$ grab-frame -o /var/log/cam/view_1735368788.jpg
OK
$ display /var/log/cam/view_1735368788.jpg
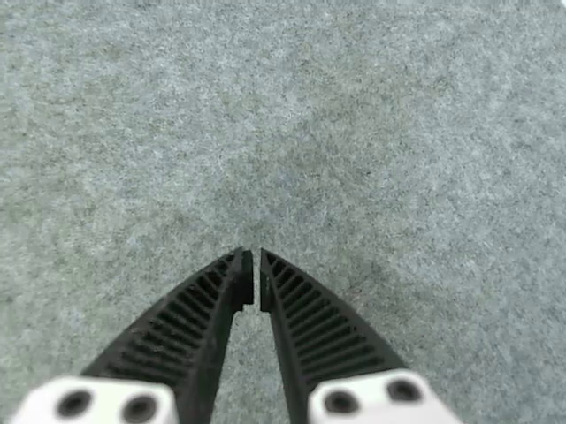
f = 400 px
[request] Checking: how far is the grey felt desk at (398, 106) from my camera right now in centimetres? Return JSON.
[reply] {"value_cm": 20.8}
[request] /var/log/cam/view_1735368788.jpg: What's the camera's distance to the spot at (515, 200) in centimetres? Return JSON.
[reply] {"value_cm": 20.2}
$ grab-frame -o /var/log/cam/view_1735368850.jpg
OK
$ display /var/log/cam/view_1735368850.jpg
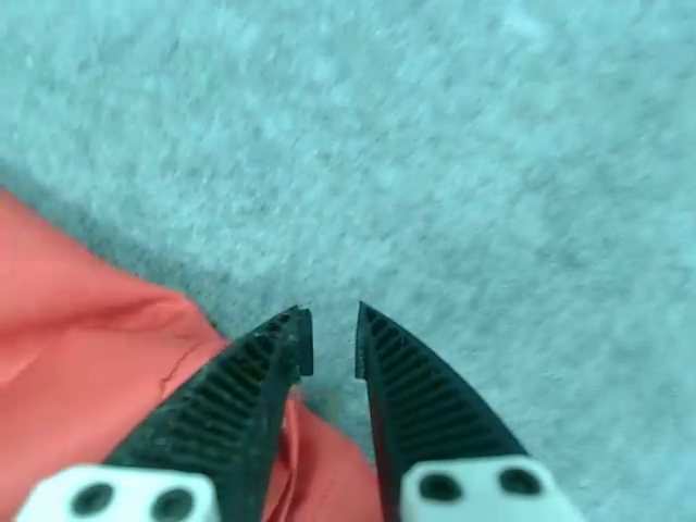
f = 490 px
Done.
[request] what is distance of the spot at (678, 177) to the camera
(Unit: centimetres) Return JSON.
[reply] {"value_cm": 19.6}
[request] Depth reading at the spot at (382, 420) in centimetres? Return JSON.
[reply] {"value_cm": 9.4}
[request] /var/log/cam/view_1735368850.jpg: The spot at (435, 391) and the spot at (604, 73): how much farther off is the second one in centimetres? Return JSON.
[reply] {"value_cm": 8.5}
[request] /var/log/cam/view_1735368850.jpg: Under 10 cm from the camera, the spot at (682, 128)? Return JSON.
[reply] {"value": false}
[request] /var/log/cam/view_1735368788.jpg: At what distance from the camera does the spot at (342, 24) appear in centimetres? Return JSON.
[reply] {"value_cm": 21.5}
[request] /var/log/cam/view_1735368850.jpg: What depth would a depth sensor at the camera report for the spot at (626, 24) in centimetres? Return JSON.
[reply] {"value_cm": 18.1}
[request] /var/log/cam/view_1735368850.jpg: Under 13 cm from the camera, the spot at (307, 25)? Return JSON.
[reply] {"value": false}
